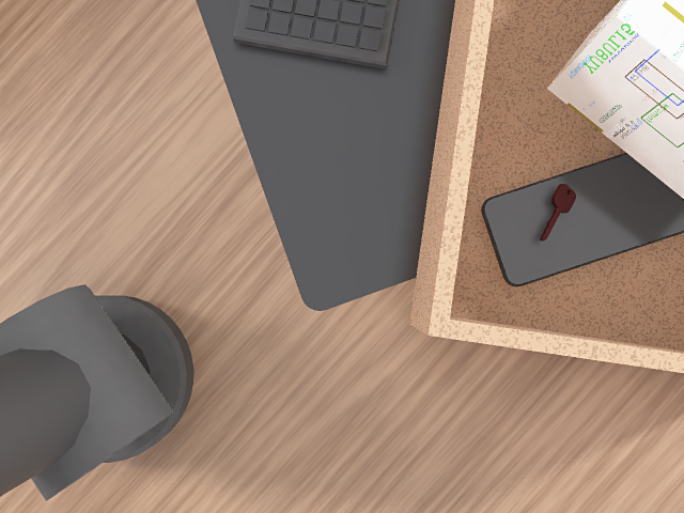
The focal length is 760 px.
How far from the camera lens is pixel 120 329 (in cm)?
59.7

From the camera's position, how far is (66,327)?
495 mm

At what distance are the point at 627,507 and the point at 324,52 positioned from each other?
44.5cm

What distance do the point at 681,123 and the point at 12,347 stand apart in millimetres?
451

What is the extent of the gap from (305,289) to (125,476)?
21.3 cm

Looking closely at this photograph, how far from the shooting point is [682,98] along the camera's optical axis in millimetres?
473

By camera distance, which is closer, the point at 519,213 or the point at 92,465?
the point at 92,465

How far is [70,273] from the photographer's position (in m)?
0.635

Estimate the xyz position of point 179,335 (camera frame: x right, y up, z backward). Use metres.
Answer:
(-0.132, -0.063, -0.612)

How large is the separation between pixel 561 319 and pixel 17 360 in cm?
40.9

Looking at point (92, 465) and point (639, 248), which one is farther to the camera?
point (639, 248)

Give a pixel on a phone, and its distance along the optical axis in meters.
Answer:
[591, 226], 0.616 meters

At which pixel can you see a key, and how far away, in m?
(560, 206), 0.607 m

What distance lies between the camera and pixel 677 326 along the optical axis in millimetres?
618

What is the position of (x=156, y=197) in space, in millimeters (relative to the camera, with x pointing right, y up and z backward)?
(-155, 50, -637)

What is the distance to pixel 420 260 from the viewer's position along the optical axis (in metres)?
0.608

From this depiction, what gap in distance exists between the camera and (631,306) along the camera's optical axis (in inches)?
24.40

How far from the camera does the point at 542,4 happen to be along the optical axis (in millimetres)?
634
